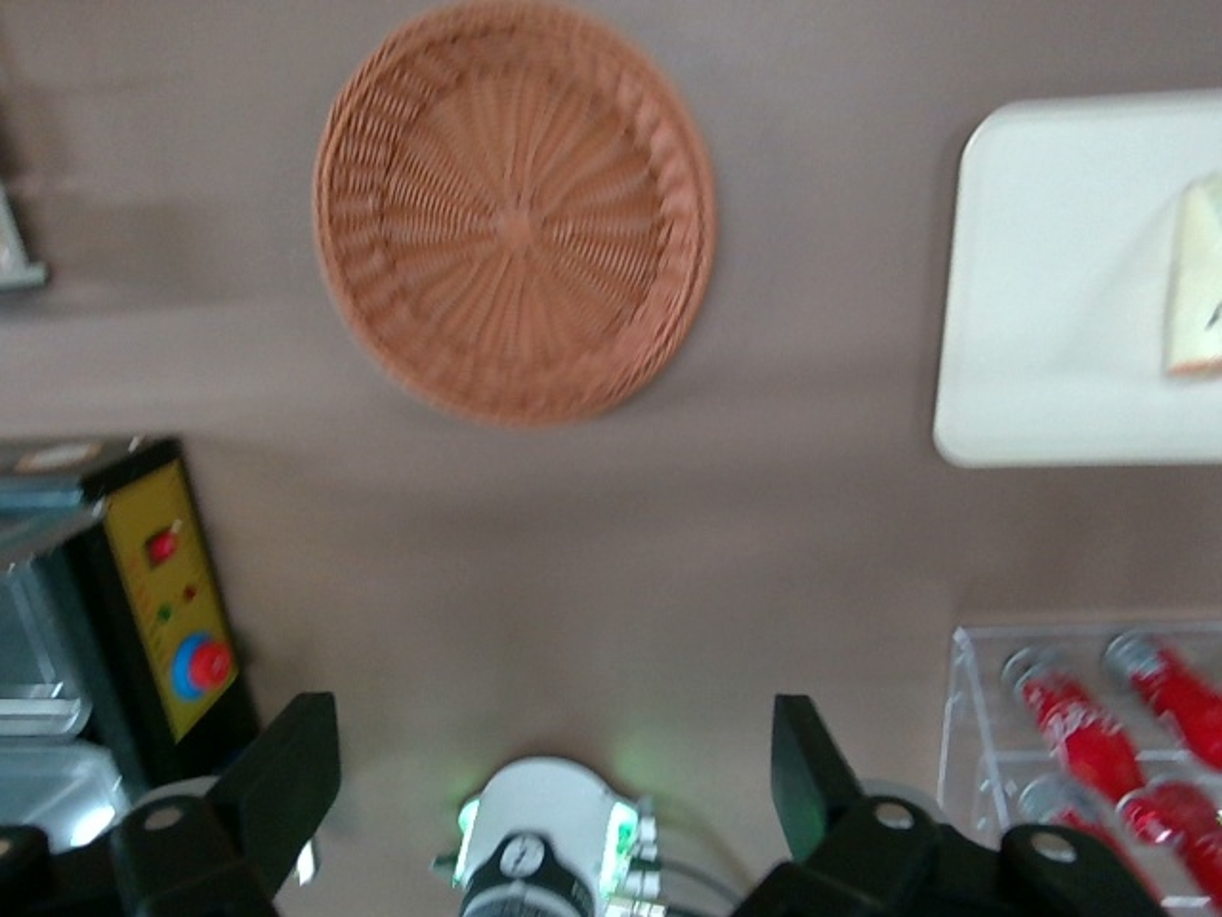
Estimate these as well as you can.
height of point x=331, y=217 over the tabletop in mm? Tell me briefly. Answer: It's 43 millimeters up.
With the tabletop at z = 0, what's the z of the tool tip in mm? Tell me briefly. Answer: I'd estimate 466 millimeters.
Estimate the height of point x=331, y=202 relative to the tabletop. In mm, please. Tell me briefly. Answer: It's 42 millimeters up.
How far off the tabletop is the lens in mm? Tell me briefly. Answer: It's 599 millimeters up.
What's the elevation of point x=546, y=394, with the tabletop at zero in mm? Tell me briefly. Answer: Its height is 29 millimeters.
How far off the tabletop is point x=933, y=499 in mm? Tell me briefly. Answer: It's 0 millimeters up.
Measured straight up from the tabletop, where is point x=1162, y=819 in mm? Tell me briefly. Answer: It's 173 millimeters up.
